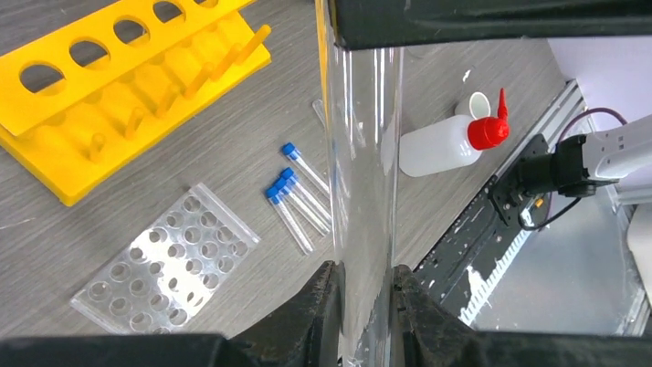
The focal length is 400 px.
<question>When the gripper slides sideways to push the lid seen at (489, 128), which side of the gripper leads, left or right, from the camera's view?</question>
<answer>Right.</answer>
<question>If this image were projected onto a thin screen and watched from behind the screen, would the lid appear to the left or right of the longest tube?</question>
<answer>Left.</answer>
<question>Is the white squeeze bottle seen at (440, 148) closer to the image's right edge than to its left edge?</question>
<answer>Yes.</answer>
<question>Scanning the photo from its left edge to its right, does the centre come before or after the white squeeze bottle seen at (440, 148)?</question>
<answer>Before.</answer>
